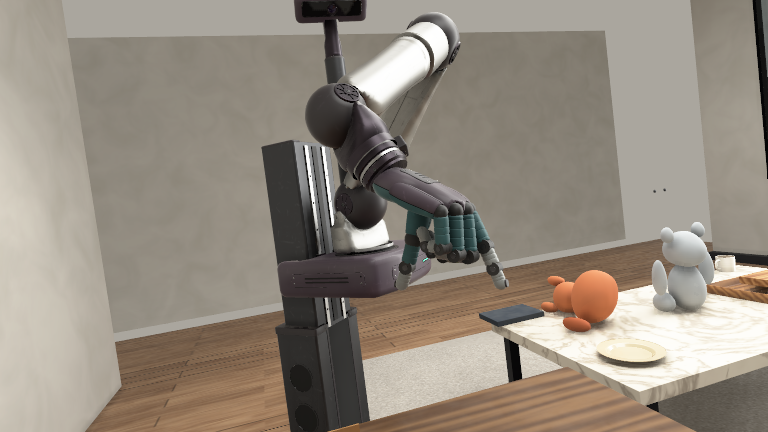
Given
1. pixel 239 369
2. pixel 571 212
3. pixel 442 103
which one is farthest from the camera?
pixel 571 212

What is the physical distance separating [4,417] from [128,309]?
339.4 centimetres

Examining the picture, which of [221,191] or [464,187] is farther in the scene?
[464,187]

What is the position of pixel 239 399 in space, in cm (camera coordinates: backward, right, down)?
(-272.8, -93.1, 118.3)

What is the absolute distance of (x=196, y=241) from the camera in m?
5.158

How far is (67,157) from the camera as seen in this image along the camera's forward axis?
2.827 metres

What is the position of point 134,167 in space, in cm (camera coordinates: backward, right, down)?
(-496.5, -292.7, -56.9)

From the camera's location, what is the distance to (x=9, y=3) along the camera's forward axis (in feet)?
7.748

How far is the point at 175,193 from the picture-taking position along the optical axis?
200.36 inches

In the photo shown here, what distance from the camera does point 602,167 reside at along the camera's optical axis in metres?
6.833

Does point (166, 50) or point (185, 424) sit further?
point (166, 50)

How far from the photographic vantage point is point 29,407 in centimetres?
203.5

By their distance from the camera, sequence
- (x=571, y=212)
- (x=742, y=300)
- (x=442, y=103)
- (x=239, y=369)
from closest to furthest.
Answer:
(x=742, y=300) → (x=239, y=369) → (x=442, y=103) → (x=571, y=212)

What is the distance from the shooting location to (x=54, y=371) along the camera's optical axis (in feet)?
7.551

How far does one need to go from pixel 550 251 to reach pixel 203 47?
563.0 cm

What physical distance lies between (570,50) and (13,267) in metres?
7.179

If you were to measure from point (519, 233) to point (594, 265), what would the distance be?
1302 mm

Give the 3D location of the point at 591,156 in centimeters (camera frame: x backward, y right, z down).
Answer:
(-677.2, 332.0, -95.2)

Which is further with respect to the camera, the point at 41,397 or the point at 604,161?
the point at 604,161

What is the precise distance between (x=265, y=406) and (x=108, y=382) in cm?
128.6

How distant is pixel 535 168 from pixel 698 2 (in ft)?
8.840

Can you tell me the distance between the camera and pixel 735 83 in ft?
14.563

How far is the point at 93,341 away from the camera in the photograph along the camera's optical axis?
2.836 meters
